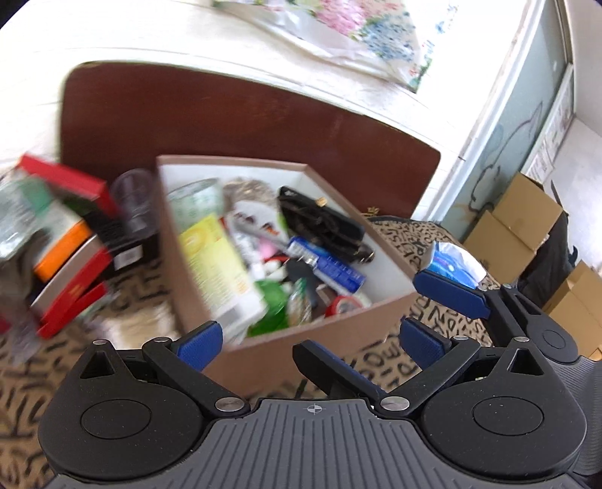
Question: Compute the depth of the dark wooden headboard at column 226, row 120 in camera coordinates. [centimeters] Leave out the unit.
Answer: 36.7

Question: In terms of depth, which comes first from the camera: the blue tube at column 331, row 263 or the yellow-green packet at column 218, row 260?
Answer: yellow-green packet

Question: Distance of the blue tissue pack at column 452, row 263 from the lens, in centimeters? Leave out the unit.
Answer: 54.3

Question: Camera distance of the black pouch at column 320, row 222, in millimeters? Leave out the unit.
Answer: 391

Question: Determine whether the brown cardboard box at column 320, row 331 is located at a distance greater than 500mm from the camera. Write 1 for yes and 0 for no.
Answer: 0

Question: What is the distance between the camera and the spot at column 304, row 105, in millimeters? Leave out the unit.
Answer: 417

